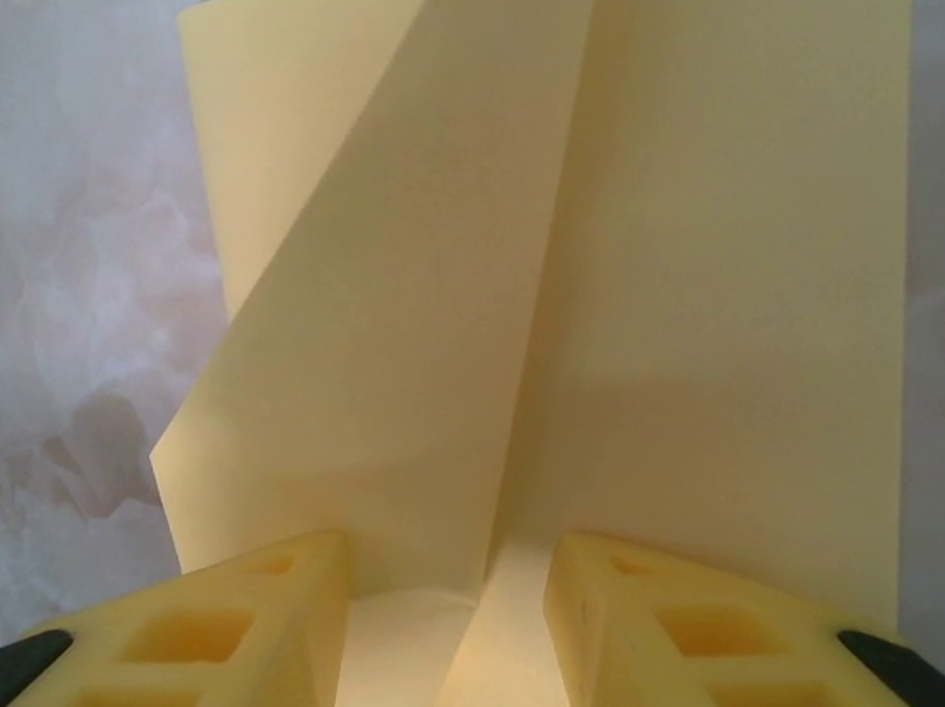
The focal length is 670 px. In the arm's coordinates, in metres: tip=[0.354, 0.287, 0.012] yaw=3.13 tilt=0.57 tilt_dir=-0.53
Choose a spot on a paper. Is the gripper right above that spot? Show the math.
Paper: pixel (703, 389)
Going straight down, the gripper lands at: (479, 541)
Offset right in the image ≈ 0.030 m
Offset up in the image ≈ 0.028 m
Image right, in the arm's axes = (cos(yaw), sin(yaw)) = (cos(3.13), sin(3.13)) = (-1.000, 0.012)
Image up, in the arm's axes = (-sin(yaw), cos(yaw)) = (-0.012, -1.000)
Move = offset right × image right + offset up × image up = 0.030 × (-1.000, 0.012) + 0.028 × (-0.012, -1.000) = (-0.030, -0.028) m
Target = tip + move = (0.354, 0.287) + (-0.030, -0.028) = (0.324, 0.259) m
Distance to move = √((-0.030)² + (-0.028)²) = 0.041 m
Lined up (within 0.02 m)? 0.041 ≥ 0.02, so no
